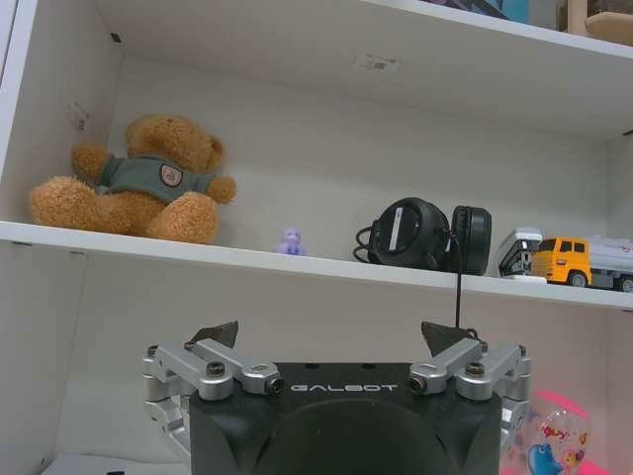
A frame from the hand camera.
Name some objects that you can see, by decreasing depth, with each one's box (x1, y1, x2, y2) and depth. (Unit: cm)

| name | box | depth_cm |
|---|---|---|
| yellow toy truck | [532, 238, 633, 292] | 61.5 |
| clear pink plastic container | [501, 392, 608, 475] | 61.0 |
| brown teddy bear | [31, 115, 235, 243] | 52.6 |
| small purple figurine | [274, 228, 306, 256] | 51.3 |
| black headphones | [353, 197, 492, 275] | 48.9 |

